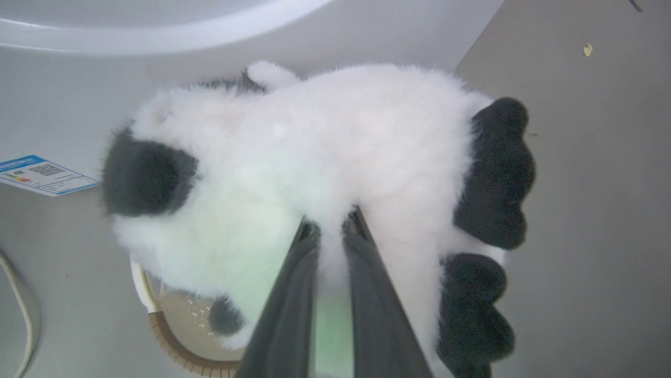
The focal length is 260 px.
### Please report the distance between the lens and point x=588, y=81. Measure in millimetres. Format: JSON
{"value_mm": 544}

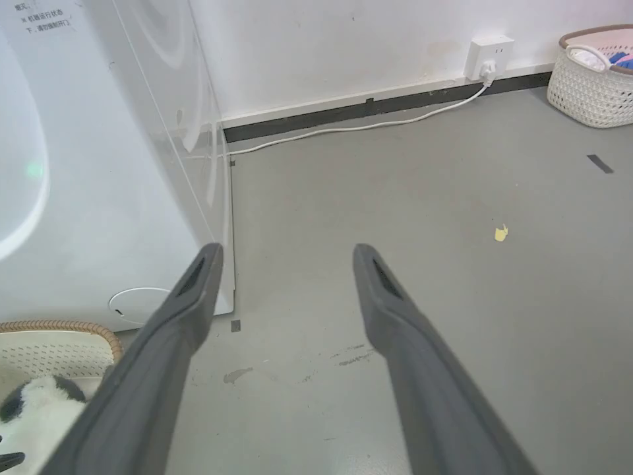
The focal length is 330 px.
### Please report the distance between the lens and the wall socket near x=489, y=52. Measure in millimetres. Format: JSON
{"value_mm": 809}

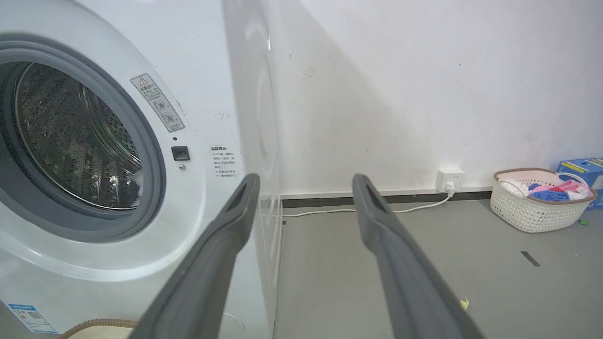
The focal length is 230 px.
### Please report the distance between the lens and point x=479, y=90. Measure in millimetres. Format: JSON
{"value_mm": 801}

